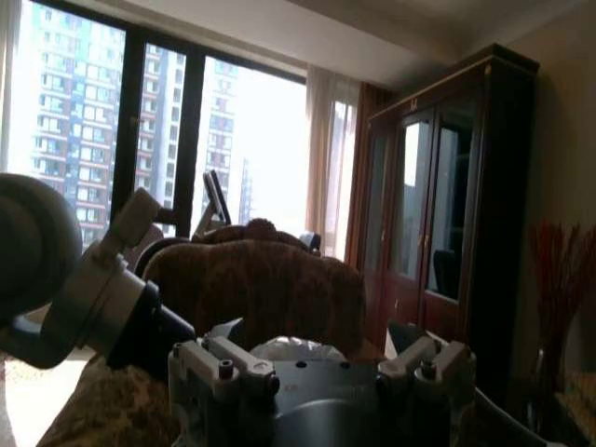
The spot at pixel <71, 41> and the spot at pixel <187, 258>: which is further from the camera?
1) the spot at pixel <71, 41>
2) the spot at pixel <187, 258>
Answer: 1
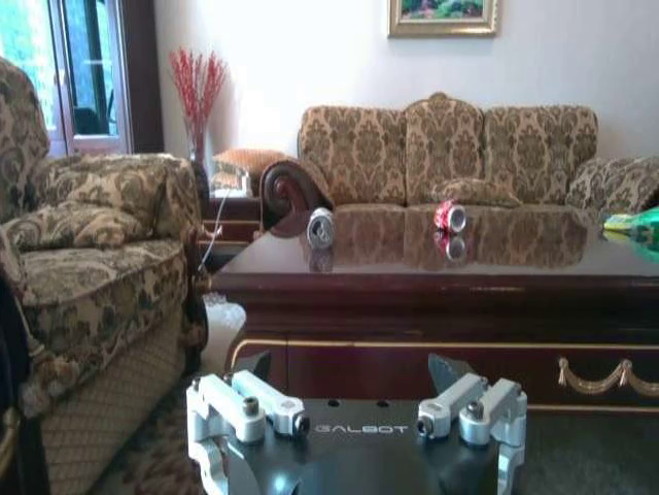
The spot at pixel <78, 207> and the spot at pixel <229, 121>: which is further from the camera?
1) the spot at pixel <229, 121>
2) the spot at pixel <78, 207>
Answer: 1
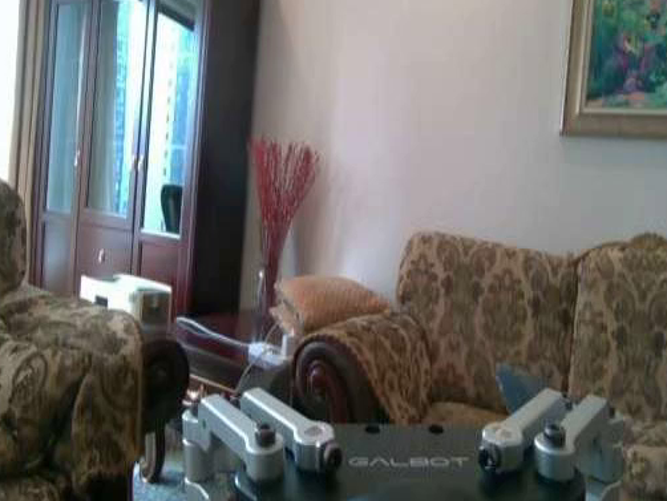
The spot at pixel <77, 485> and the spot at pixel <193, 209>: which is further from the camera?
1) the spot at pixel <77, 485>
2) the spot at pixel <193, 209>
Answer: 2
